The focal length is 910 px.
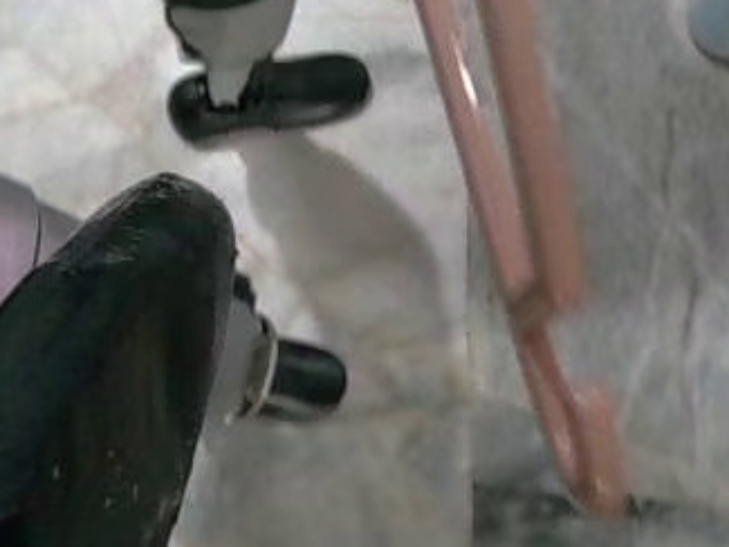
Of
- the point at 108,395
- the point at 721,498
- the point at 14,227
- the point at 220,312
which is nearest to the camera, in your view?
the point at 108,395

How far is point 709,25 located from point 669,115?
97mm

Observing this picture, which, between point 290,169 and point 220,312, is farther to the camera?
point 290,169

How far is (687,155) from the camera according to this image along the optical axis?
85.1 centimetres

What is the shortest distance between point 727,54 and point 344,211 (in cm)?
41.2

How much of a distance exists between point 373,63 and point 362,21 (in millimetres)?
47

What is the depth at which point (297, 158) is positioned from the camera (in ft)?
2.839

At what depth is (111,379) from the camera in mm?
72

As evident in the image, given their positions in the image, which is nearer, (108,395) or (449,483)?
(108,395)

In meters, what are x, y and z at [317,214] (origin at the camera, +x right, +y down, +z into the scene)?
(-0.043, -0.057, 0.856)

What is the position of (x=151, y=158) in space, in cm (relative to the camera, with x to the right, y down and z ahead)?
(-20.0, -11.0, 87.3)

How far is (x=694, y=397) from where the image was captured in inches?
32.13

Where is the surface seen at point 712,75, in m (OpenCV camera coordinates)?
(0.349, -0.197, 0.863)

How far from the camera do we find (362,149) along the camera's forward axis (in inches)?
33.99

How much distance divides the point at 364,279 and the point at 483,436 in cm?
17.7

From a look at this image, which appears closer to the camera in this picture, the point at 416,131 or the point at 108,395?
the point at 108,395

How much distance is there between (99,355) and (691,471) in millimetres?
818

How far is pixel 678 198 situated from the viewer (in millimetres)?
844

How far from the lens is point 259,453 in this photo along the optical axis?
83.3 cm

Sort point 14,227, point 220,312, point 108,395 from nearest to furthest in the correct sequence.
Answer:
1. point 108,395
2. point 220,312
3. point 14,227

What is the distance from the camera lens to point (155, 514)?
84 millimetres

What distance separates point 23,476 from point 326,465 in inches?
30.81

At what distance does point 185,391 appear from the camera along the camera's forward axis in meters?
0.090
